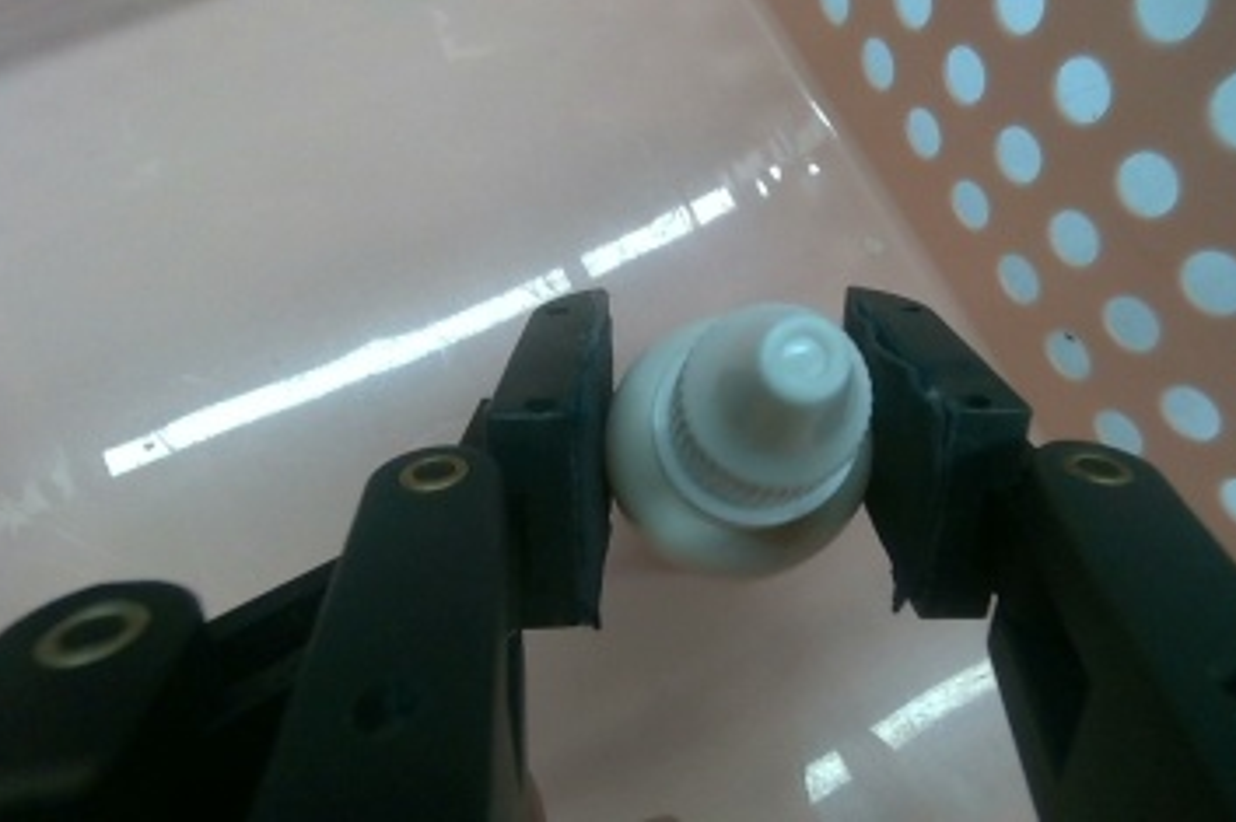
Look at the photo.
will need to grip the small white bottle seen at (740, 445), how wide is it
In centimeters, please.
Something like 3.1 centimeters.
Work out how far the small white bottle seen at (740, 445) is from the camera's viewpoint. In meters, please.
About 0.083 meters.
